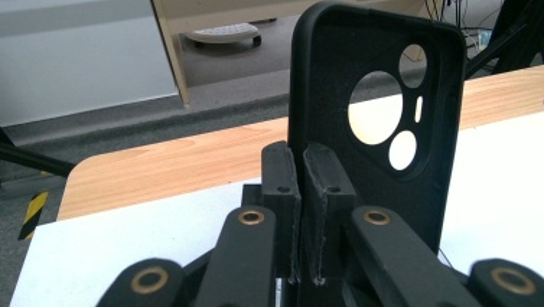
the case at column 381, row 85 camera distance	61 in
the surface at column 32, row 206 camera range	42 in
lens-to-surface at column 209, row 49 distance	70 in
real distance the case at column 381, row 85 to the surface at column 95, row 45	50 in
line length the surface at column 140, row 116 to the surface at column 49, row 108	14 in
camera range to the surface at column 140, row 116	54 in
straight-line distance the surface at column 32, row 206 to the surface at column 504, row 234	52 in
